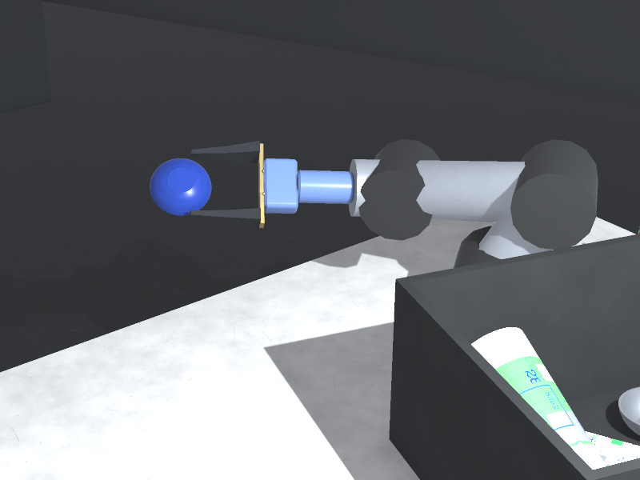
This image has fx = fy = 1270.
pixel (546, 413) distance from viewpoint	1.34m
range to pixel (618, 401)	1.61m
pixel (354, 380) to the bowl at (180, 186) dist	0.35m
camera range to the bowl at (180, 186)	1.72m
